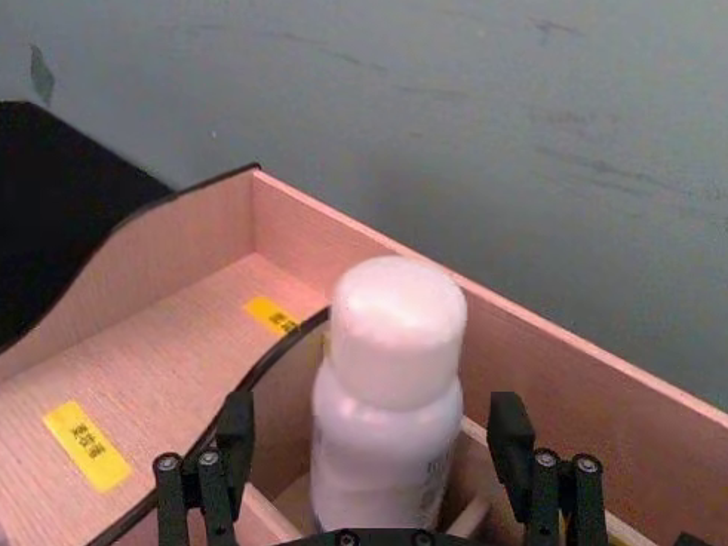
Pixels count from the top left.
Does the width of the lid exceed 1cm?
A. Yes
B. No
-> A
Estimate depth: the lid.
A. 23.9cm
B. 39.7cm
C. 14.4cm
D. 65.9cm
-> C
